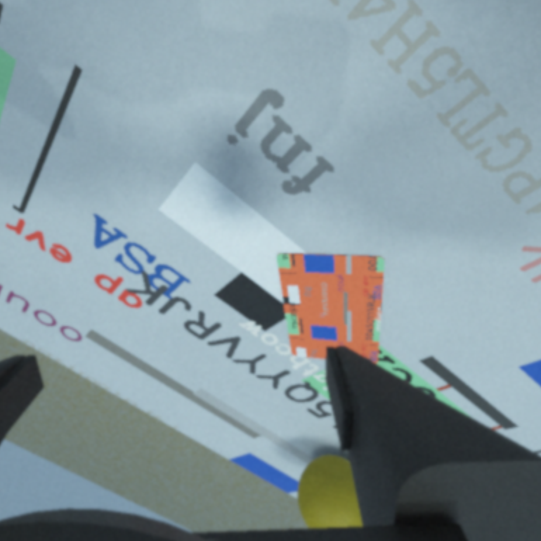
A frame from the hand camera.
> Is the card at pixel (332, 302) sitting left or right of the fingertips? Answer in JSON.
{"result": "right"}
> In your own frame, how far and which ways do you need to move to touch the ball at pixel (328, 493) (inches)? Answer in JSON. Count right and up and forward as positive.
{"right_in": 2.7, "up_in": -7.8, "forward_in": 4.0}
> How far laterally do the gripper fingers have to travel to be aligned with the point at (107, 77) (inches)? Answer in JSON. Positive means right.
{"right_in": -1.6}
> which way to nudge the arm for the point at (23, 333), left or right
Answer in JSON.
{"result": "left"}
> Up-down offset from the TCP line to the point at (107, 77), per the wrist camera (inches)? Answer in JSON. Positive means up.
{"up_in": 3.3}
> What's the remaining forward stroke to the point at (107, 77) (inches)? Answer in JSON.
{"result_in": 2.9}
> How far past the fingertips, in the pointing direction, is the card at pixel (332, 302) (inches)? Answer in JSON.
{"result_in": 3.4}
> depth from camera for the point at (23, 333)
In inches, please. Answer in JSON.
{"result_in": 11.6}
